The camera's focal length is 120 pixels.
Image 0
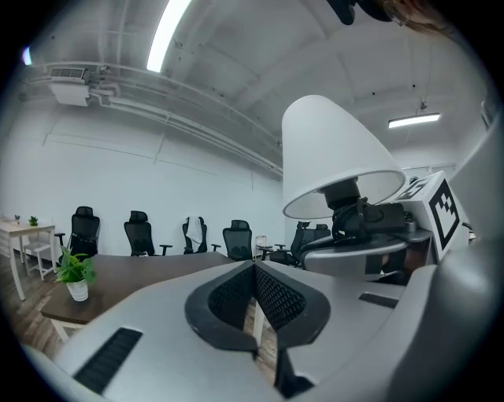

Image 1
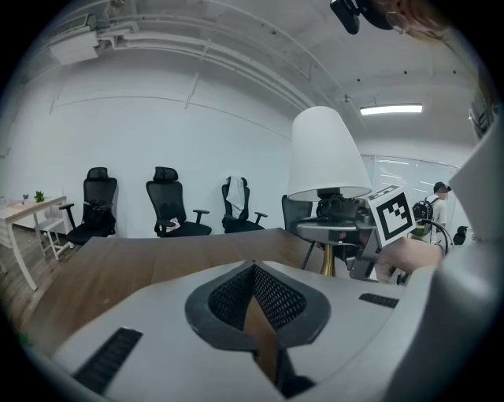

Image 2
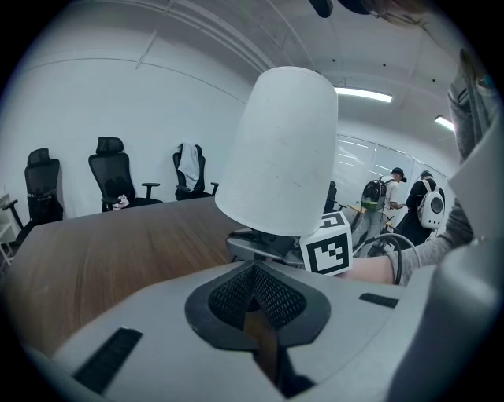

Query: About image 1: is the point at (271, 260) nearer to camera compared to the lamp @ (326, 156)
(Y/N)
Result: N
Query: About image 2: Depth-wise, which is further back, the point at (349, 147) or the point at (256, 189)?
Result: The point at (349, 147) lies farther out.
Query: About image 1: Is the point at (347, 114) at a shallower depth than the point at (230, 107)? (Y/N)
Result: N
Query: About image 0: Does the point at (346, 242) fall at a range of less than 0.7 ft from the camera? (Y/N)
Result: Y
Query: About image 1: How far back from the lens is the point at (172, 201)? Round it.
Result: About 4 ft from the camera.
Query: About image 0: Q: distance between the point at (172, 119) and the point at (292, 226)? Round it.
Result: Approximately 14 ft.
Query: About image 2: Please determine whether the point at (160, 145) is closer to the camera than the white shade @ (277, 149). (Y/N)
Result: N
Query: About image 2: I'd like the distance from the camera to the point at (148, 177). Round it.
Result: It's about 4 ft away.
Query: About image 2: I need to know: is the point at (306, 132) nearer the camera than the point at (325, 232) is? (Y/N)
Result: Y
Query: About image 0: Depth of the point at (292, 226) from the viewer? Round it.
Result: Its depth is about 12 ft.
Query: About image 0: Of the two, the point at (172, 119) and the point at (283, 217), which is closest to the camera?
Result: the point at (172, 119)
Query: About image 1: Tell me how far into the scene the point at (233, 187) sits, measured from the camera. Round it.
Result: Somewhere near 6 ft.
